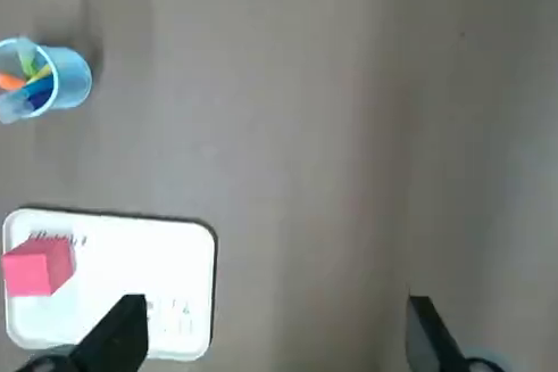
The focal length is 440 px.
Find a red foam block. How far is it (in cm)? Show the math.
Position in the image: (40, 264)
Opposite edges: (36, 238), (39, 294)
Size in the image = √((39 − 36)² + (294 − 238)²) = 56 px
True size ≈ 8.1 cm
Depth = focal length × true size ÷ size in the image = 440 × 8.1 ÷ 56 = 63.6 cm
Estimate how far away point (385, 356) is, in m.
0.69
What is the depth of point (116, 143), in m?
0.62
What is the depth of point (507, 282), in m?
0.67
